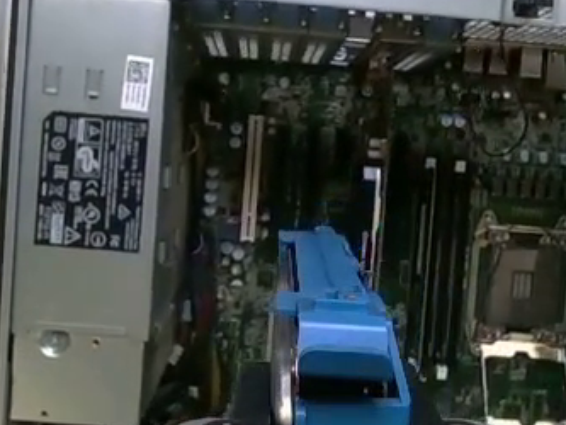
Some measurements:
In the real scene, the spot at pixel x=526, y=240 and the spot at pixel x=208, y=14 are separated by 10.9in, point to point.
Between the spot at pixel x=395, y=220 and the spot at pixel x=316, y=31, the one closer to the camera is the spot at pixel x=316, y=31.
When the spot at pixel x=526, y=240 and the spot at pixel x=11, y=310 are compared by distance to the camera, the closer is the spot at pixel x=11, y=310.
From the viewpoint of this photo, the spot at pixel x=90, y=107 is 12.4in away.
